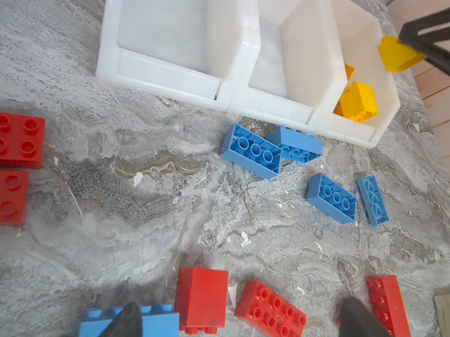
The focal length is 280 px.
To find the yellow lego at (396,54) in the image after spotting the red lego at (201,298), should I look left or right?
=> Right
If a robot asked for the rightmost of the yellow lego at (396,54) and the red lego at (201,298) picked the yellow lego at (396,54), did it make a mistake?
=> No
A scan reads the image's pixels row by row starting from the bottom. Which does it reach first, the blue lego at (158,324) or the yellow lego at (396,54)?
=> The blue lego
